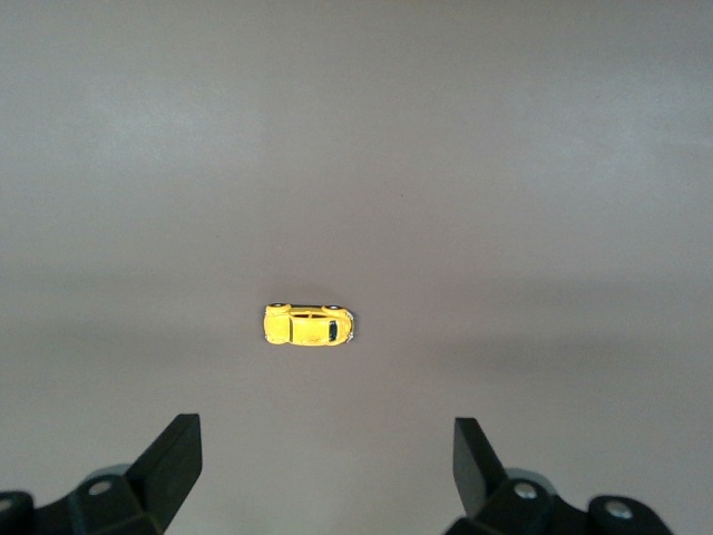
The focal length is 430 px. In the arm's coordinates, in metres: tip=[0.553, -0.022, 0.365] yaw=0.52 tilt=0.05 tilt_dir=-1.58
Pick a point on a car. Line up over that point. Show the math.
Car: pixel (309, 323)
Spot straight below the gripper: (355, 269)
Gap right in the image ≈ -0.054 m
Gap up in the image ≈ -0.058 m
Image right, in the arm's axes = (cos(yaw), sin(yaw)) = (cos(0.52), sin(0.52)) = (0.868, 0.497)
Image up, in the arm's axes = (-sin(yaw), cos(yaw)) = (-0.497, 0.868)
Move = gap right · image right + gap up · image up = -0.054 · (0.868, 0.497) + (-0.058) · (-0.497, 0.868) = (-0.018, -0.077) m
New position = tip + move = (0.553, -0.022) + (-0.018, -0.077) = (0.535, -0.099) m
Length of the move = √((-0.018)² + (-0.077)²) = 0.079 m
Lined up to begin with (within 0.02 m)? 0.079 ≥ 0.02, so no
